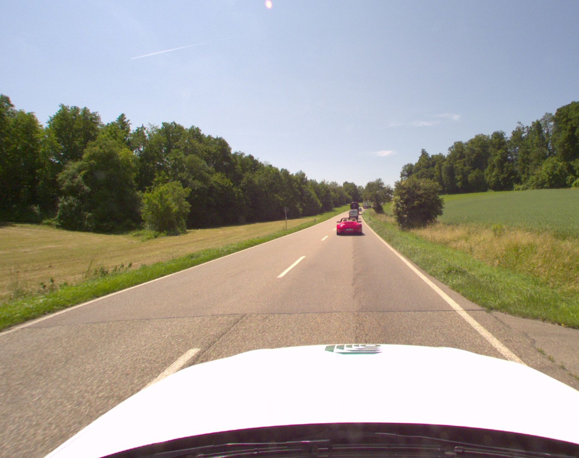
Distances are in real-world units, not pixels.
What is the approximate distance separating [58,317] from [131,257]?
57.2ft

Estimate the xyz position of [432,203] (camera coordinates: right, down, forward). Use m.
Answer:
(14.45, -2.50, 32.25)

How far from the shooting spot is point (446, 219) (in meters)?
39.1

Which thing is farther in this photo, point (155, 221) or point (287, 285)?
point (155, 221)

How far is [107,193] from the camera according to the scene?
5971 cm

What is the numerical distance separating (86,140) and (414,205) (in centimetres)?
6540

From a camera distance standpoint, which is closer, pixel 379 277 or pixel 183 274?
pixel 379 277

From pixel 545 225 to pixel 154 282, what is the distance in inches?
930

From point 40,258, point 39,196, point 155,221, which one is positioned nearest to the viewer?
point 40,258

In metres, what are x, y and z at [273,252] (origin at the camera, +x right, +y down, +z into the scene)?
(-0.51, 0.99, 15.34)

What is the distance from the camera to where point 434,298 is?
5838 millimetres

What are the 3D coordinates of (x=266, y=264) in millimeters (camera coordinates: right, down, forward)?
(-642, 1126, 11660)

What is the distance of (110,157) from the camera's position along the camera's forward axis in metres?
62.0

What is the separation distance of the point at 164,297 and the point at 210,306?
173 cm

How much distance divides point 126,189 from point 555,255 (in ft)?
208

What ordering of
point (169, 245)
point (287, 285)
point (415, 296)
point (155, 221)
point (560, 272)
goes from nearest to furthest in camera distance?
1. point (415, 296)
2. point (287, 285)
3. point (560, 272)
4. point (169, 245)
5. point (155, 221)

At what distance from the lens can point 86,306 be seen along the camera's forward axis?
24.6 ft

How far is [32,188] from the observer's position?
2746 inches

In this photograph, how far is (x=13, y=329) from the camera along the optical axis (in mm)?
6424

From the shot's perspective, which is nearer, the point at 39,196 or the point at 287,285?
the point at 287,285

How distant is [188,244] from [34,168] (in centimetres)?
4642

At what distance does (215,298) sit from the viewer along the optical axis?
23.5ft

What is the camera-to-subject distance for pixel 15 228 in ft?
179
